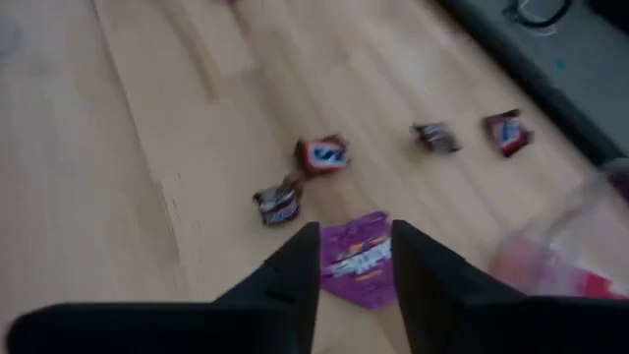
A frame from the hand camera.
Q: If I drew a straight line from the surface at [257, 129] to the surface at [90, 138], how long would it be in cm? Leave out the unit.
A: 14.9
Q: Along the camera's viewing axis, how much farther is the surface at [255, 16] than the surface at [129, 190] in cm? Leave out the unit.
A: 10.8
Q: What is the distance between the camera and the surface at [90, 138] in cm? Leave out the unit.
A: 28.7
